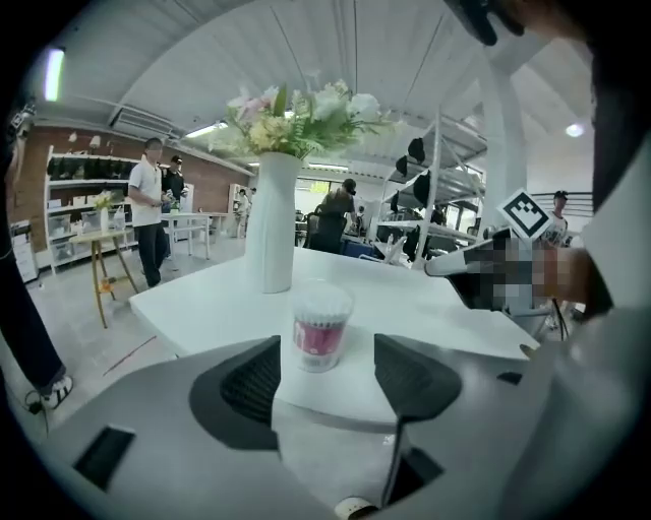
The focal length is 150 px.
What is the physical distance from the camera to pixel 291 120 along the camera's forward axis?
0.548ft

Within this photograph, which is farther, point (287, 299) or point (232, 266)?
point (232, 266)

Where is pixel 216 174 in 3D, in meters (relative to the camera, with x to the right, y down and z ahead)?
(-3.647, -2.890, 4.042)

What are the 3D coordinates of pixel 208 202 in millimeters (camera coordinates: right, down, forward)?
(-3781, -1877, 4026)

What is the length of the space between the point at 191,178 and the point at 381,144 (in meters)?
5.144

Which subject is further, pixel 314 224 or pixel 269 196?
pixel 314 224

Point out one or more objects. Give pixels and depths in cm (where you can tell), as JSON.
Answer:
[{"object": "container", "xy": [321, 328]}, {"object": "table", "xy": [203, 296], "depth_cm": 20.9}]

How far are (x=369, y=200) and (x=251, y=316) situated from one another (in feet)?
16.667

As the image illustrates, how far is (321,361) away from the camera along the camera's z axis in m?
0.124

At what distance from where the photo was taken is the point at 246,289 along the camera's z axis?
0.258m

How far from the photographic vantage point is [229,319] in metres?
0.176

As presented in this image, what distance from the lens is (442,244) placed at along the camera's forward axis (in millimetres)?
2105

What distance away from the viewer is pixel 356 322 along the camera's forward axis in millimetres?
222

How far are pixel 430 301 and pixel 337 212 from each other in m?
1.683

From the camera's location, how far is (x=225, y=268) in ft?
1.073

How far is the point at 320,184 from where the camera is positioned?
4.558 metres

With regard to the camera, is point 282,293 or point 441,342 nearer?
point 441,342

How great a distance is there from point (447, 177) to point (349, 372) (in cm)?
146.3
